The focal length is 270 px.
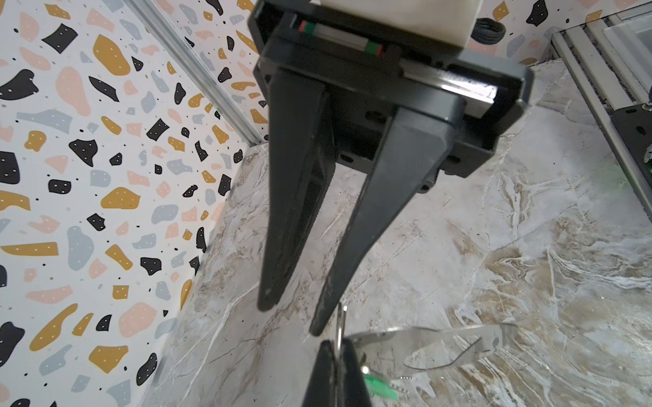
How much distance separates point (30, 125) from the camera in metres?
0.42

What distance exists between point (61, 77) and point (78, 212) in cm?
21.0

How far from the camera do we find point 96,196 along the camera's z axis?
18.81 inches

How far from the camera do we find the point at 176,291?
579 millimetres

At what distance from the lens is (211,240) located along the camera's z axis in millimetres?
657

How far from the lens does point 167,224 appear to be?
22.78 inches

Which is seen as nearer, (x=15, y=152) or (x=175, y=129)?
(x=15, y=152)

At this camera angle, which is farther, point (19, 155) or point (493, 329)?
point (19, 155)

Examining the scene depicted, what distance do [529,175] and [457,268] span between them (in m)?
0.17

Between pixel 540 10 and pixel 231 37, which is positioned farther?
pixel 231 37

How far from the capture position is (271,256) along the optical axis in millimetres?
97

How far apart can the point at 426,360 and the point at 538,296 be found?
0.15 meters

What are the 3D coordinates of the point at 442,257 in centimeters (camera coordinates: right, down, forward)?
(16.4, 7.1, 37.5)

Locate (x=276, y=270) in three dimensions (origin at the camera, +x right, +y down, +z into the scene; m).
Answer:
(-0.018, 0.022, 0.097)

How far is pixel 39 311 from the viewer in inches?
15.73

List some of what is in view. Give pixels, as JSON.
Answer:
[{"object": "thin metal wire ring", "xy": [342, 322]}, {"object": "green plastic tag", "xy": [379, 386]}]

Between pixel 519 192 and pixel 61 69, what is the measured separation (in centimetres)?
74.0

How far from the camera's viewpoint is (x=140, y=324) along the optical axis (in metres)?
0.51
